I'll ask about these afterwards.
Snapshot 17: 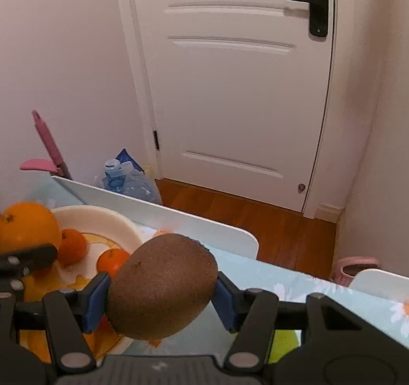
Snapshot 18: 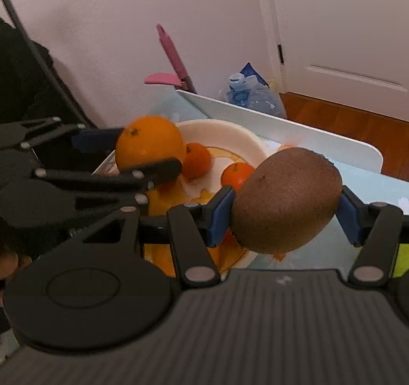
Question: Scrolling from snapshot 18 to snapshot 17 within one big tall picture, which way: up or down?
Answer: up

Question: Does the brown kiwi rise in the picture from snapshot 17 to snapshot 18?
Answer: yes

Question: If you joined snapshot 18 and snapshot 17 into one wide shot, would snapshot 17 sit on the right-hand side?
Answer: yes

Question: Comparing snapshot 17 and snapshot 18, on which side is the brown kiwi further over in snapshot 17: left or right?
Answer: left

